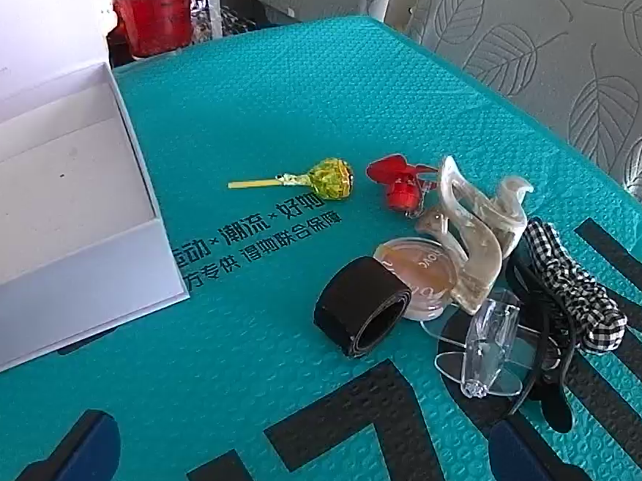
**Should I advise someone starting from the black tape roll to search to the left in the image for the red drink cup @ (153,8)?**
Yes

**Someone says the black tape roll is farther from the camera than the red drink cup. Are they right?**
No

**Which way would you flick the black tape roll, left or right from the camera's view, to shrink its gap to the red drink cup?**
Left

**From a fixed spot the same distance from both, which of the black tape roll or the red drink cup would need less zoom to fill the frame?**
The red drink cup

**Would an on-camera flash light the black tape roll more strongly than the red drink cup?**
Yes

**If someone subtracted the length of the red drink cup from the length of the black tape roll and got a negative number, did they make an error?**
No

